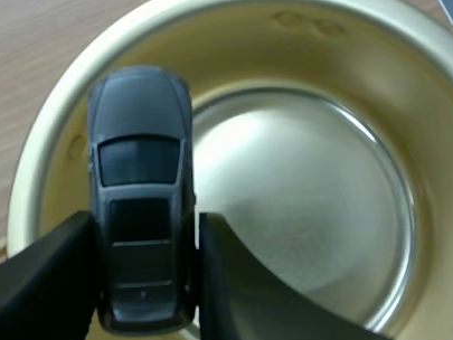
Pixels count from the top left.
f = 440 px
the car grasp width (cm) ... 2.5
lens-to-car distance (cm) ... 10.5
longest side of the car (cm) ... 6.7
